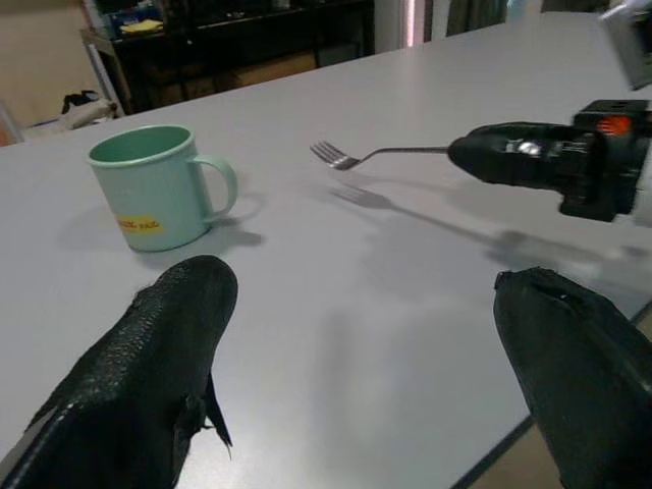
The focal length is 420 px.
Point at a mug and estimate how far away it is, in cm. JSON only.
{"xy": [148, 172], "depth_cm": 28.7}
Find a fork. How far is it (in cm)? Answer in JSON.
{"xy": [338, 160], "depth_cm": 38.4}
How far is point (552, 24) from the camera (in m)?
0.920
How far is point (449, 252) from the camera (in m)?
0.299
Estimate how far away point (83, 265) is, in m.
0.322
